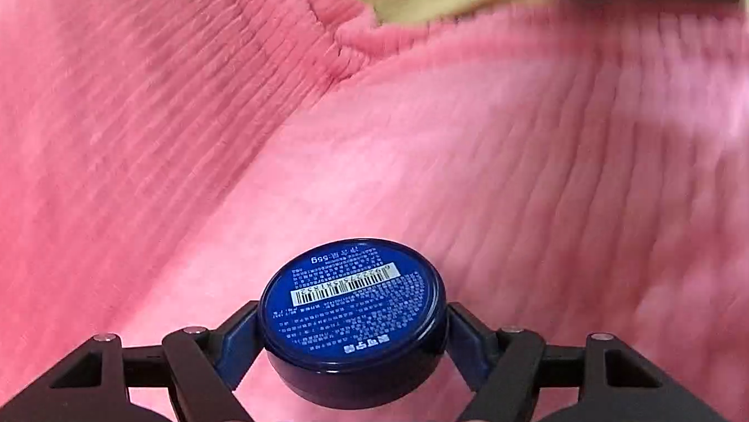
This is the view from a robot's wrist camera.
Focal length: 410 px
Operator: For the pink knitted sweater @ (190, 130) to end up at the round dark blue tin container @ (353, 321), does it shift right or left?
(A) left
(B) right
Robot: B
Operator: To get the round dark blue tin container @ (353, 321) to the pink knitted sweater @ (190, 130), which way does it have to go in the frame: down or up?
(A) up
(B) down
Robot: A
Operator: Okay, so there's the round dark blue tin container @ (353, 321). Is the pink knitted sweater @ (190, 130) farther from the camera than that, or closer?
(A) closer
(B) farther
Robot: B
